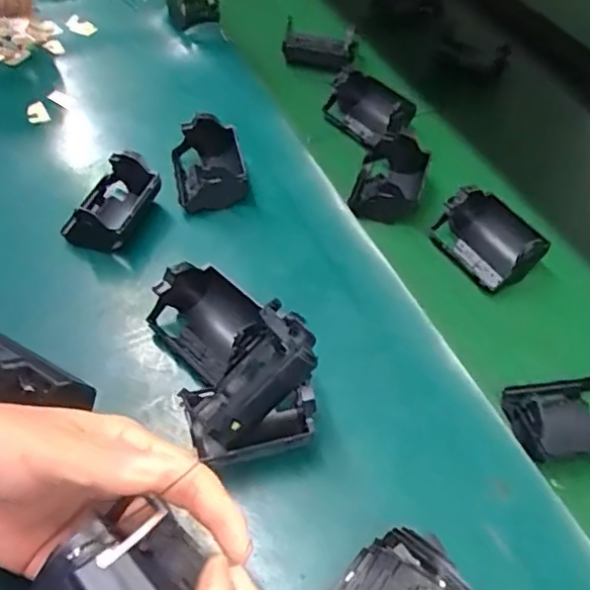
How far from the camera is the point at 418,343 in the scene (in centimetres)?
38.7

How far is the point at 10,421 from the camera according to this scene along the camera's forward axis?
240 mm

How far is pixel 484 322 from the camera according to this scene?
0.417m

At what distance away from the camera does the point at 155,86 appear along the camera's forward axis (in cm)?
58.8

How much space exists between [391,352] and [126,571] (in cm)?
22.1

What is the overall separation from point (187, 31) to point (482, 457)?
50.1 cm

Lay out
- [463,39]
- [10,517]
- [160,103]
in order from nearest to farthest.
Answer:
[10,517], [160,103], [463,39]

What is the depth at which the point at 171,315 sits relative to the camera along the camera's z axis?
0.404 metres

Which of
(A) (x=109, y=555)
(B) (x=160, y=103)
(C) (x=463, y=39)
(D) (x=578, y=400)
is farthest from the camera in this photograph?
(C) (x=463, y=39)

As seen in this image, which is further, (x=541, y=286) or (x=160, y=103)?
(x=160, y=103)

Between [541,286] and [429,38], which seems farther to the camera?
[429,38]

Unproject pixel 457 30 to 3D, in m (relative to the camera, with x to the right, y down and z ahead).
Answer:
(0.176, -0.287, 0.666)

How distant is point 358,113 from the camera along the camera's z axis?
0.563 metres

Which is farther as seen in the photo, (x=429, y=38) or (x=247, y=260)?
(x=429, y=38)

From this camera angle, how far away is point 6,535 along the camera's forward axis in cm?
25.1

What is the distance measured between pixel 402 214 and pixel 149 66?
30.2 cm

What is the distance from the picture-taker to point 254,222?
469 mm

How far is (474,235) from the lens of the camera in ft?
1.536

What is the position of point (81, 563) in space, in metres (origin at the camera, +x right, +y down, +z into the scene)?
(-0.074, 0.093, 0.213)

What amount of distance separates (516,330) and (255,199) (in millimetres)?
215

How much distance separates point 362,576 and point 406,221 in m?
0.270

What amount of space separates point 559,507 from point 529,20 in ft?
1.833

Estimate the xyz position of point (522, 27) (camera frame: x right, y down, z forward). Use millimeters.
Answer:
(249, -292, 669)
